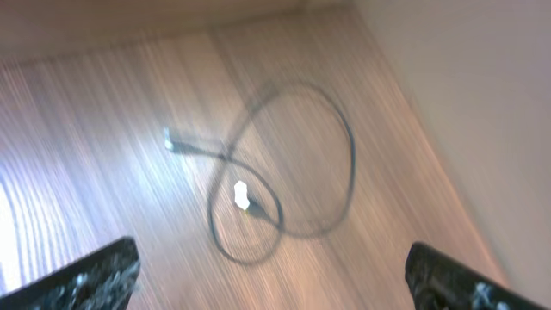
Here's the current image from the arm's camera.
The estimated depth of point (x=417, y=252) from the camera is 90 mm.
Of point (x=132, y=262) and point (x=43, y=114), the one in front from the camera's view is point (x=132, y=262).
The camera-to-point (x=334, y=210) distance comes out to 391 mm.
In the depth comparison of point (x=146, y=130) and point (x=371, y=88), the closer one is point (x=146, y=130).
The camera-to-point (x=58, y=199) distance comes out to 298 mm.
